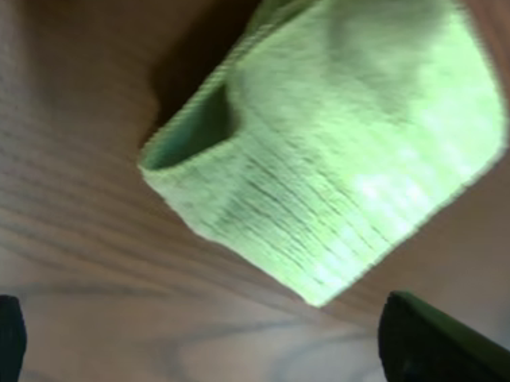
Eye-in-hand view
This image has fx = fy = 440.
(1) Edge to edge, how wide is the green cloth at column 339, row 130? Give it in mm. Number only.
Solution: 115
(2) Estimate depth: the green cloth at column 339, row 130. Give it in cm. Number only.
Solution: 16.8
